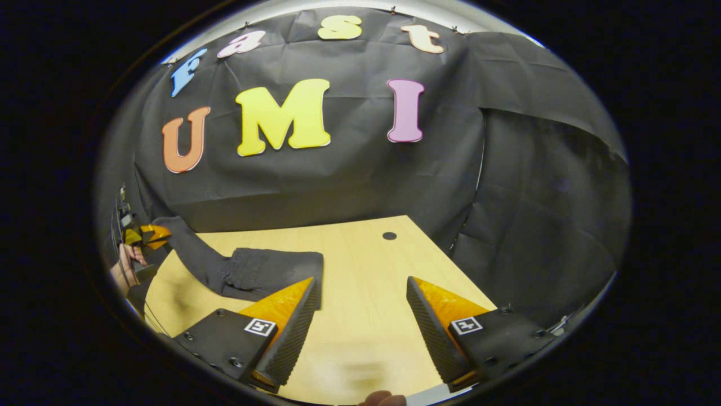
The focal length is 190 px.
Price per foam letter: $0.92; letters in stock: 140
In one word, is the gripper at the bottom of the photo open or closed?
Open

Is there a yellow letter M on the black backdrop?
Yes, a yellow letter M is on the black backdrop.

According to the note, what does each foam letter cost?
$0.92 per letter

Is the wooden table @ column 366, row 293 less than 30in from the camera? Return JSON.
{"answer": true}

Taking pixel column 268, row 175 as the reference, how far behind it is pixel column 341, row 226 in depth, in inches? Return JSON.
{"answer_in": 5.7}

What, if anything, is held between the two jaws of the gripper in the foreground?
The gripper in the foreground isn't holding anything.

